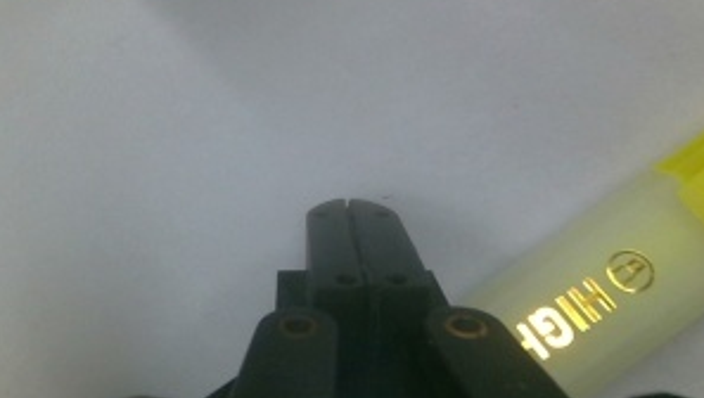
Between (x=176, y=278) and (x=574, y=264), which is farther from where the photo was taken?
(x=176, y=278)

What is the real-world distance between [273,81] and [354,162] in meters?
0.031

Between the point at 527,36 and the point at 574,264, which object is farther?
the point at 527,36

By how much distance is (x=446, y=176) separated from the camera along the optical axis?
0.116 metres

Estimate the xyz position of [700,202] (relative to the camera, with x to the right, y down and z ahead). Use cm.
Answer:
(6.0, 0.1, 9.6)

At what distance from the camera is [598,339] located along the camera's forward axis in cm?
9.0

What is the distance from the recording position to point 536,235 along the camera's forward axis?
4.30 inches

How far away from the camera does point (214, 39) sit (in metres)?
0.137

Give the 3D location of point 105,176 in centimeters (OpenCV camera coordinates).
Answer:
(-6.4, -0.6, 12.7)

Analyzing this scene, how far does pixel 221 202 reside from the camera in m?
0.121

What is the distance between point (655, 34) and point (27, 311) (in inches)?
6.28

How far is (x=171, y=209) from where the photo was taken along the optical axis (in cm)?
12.2

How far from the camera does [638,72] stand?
0.391 ft

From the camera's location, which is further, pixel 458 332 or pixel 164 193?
pixel 164 193

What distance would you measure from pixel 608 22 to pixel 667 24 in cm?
1.2

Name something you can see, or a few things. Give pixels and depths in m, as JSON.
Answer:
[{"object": "highlighter", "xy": [631, 271], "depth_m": 0.092}]

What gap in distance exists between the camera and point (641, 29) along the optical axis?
12.3cm

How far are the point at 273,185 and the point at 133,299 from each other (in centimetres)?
4.2
